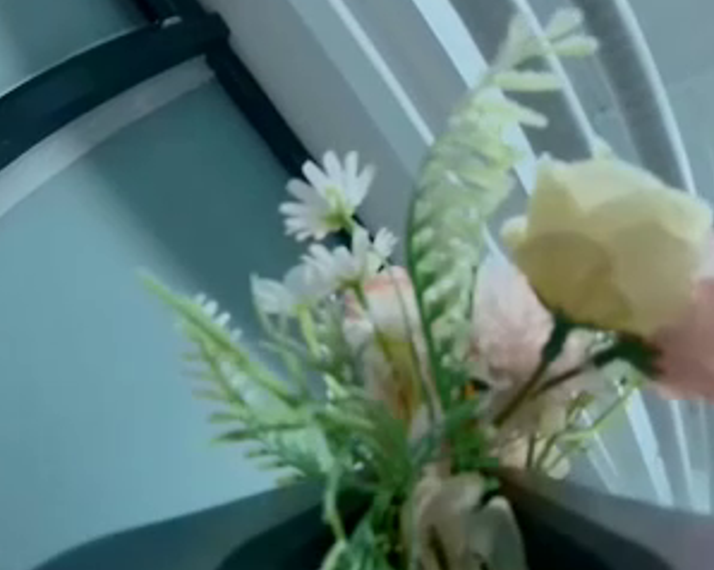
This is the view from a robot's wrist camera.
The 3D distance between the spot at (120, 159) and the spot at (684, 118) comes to 191 cm.
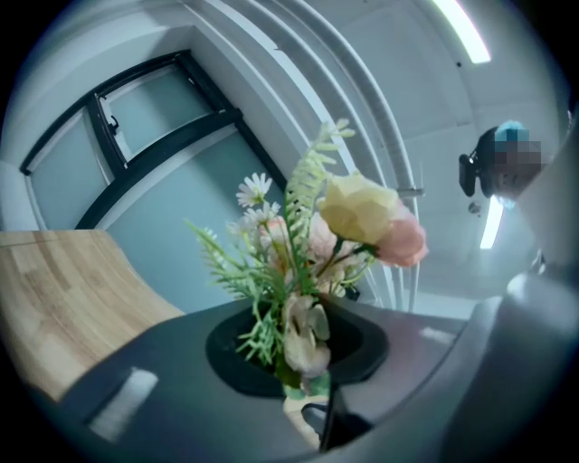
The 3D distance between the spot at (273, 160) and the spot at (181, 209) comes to 77 cm.
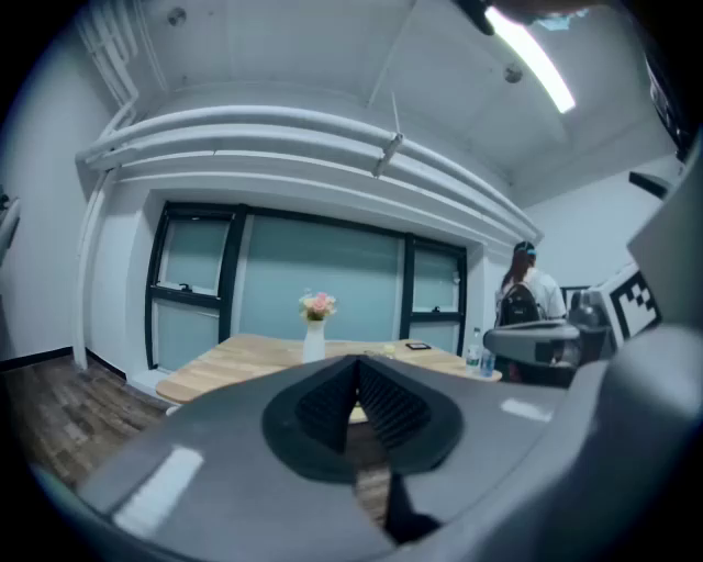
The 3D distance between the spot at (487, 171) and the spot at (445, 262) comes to 173 cm.
